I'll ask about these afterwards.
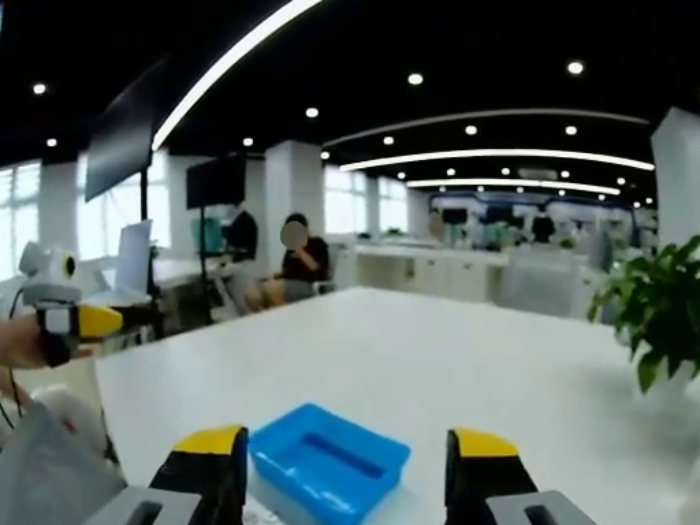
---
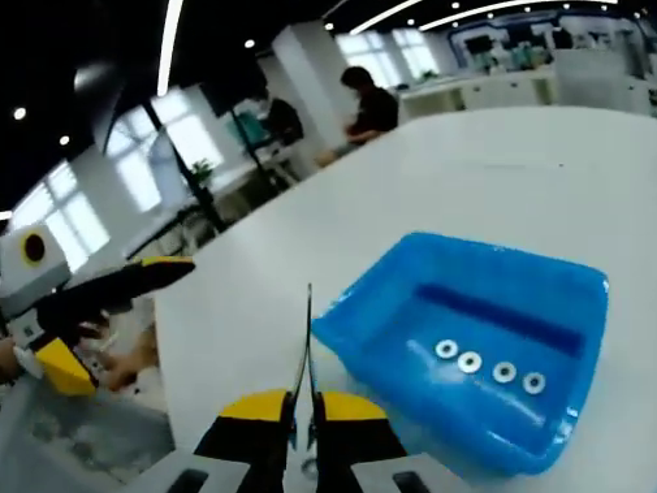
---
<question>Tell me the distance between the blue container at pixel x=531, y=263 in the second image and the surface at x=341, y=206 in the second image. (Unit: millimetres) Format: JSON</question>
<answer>{"value_mm": 397}</answer>
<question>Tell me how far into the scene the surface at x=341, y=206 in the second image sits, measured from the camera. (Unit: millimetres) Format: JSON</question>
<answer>{"value_mm": 517}</answer>
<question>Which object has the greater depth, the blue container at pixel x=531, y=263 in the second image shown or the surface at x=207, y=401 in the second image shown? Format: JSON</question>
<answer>{"value": "surface at x=207, y=401 in the second image shown"}</answer>
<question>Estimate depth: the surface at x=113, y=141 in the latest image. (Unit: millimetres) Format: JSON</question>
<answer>{"value_mm": 2911}</answer>
